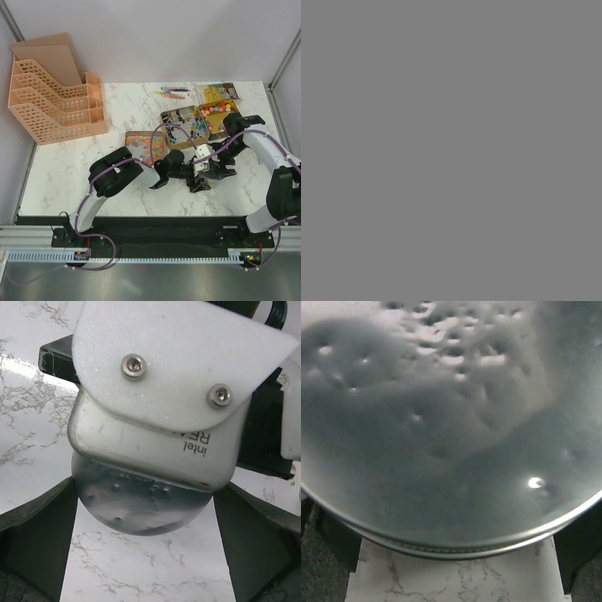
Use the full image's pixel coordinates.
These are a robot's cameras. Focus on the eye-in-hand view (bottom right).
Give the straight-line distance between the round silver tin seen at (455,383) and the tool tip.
3.5 inches
